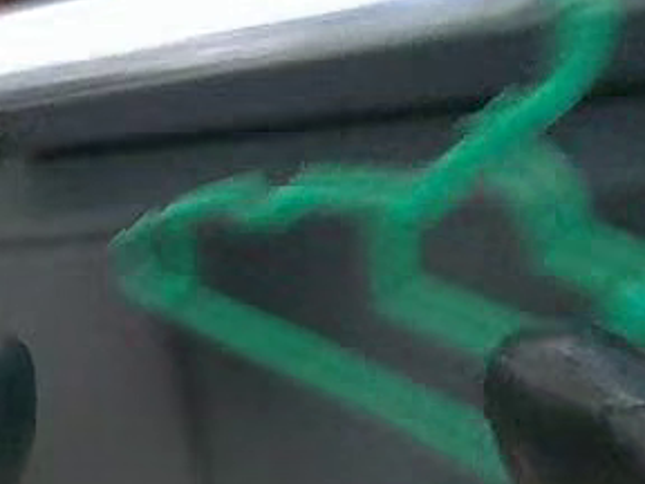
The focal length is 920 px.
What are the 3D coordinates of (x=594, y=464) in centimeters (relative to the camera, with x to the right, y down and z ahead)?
(2.3, 1.9, 7.8)

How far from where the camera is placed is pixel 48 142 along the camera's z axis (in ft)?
2.681

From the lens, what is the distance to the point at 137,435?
32.58 inches

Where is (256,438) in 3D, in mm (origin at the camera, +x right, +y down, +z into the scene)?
(-60, 180, 814)

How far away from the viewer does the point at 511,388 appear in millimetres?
95

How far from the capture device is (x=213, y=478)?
0.850 meters

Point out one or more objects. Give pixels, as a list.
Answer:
- green hanger (446, 310)

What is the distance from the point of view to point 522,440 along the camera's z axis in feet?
0.305

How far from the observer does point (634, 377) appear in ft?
0.261

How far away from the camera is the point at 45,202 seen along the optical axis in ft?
2.439

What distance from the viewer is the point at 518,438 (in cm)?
9.4
